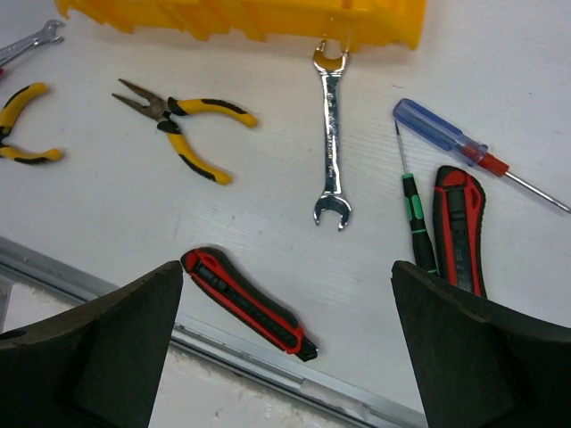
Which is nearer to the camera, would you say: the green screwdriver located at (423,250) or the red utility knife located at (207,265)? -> The green screwdriver, it seems.
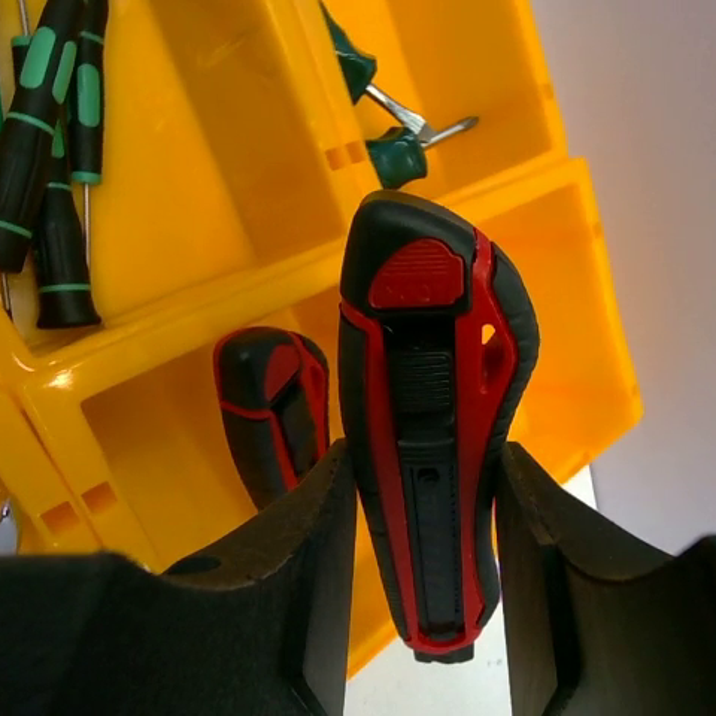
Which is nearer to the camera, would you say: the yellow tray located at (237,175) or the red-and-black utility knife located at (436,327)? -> The red-and-black utility knife, it seems.
